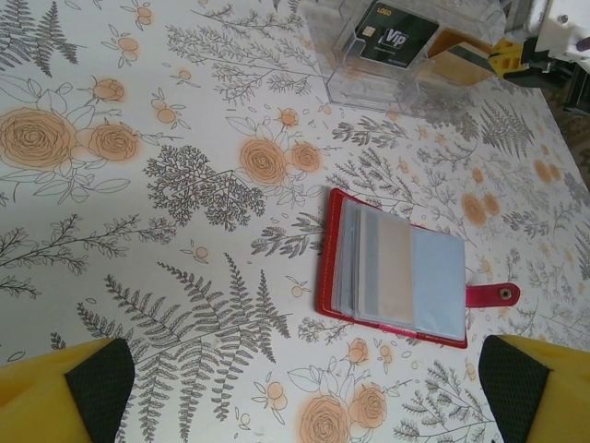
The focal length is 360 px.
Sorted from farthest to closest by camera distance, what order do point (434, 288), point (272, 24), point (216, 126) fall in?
1. point (272, 24)
2. point (434, 288)
3. point (216, 126)

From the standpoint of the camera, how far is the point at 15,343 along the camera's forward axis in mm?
173

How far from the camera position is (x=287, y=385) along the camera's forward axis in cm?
23.2

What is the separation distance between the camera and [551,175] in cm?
54.6

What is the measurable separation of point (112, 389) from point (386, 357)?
233mm

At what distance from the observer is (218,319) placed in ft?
0.738

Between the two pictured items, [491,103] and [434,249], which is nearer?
[434,249]

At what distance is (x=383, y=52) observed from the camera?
356mm

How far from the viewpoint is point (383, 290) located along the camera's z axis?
0.283 m

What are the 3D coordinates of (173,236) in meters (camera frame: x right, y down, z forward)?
(-0.079, 0.009, 0.229)

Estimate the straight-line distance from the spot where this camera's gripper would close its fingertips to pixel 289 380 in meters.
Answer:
0.157

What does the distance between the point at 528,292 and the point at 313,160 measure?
0.983 ft

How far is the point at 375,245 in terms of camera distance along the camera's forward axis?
0.967 feet

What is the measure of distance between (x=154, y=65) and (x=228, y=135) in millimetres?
73

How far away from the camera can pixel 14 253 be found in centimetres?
18.5

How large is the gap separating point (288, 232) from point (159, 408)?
14.0cm

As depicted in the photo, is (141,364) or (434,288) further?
(434,288)

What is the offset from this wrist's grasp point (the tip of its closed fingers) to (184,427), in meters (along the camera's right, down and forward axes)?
(-0.064, 0.079, 0.102)

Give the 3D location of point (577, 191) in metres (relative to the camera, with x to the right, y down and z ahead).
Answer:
(0.451, -0.049, 0.574)

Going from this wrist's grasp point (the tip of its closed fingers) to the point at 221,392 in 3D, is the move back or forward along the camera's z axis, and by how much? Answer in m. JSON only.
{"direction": "forward", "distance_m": 0.118}

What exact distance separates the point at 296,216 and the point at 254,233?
0.132 feet

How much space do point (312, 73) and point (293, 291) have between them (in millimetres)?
214

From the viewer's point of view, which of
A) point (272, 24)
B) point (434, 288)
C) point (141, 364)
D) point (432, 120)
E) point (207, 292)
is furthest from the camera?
point (432, 120)

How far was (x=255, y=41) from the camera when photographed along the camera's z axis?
0.325m

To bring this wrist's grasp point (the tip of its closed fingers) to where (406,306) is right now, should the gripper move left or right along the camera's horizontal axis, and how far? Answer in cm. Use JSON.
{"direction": "right", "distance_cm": 8.5}

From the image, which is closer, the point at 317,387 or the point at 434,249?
the point at 317,387

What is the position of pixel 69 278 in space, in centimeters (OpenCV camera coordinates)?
(-12.4, 3.0, 19.3)
